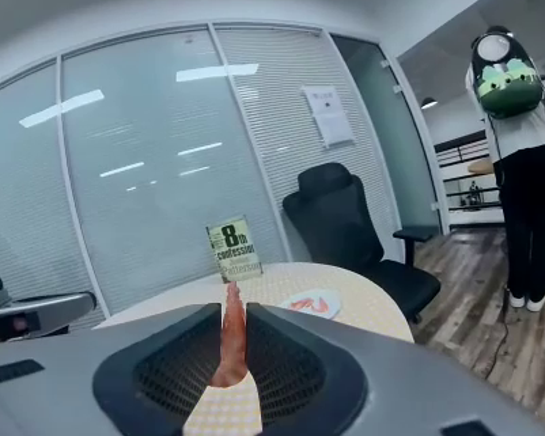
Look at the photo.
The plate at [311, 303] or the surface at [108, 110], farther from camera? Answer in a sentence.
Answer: That's the surface at [108, 110].
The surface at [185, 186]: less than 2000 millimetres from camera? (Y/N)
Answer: Y.
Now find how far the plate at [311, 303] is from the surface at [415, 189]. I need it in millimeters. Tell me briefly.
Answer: 2131 millimetres
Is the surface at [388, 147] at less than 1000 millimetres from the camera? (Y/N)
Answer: N.
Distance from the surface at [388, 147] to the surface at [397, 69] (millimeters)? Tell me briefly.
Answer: Estimated: 999 millimetres.
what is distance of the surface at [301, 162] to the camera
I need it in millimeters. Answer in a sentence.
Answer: I'd say 1322 millimetres.
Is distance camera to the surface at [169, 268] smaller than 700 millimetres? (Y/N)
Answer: N.
